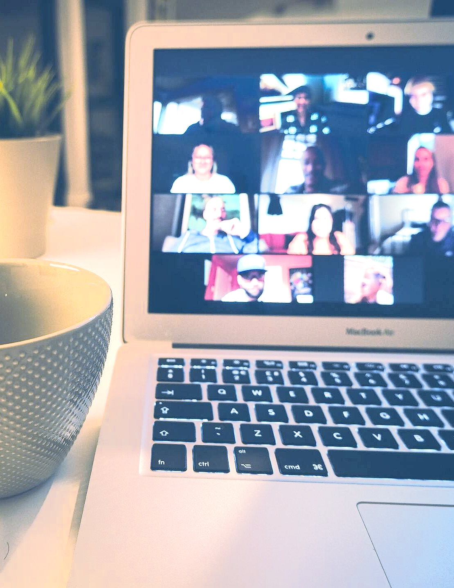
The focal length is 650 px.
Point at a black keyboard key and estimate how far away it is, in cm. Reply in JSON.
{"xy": [183, 410], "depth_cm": 34.0}
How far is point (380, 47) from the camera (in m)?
0.411
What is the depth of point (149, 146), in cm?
41.3
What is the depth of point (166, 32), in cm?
41.0
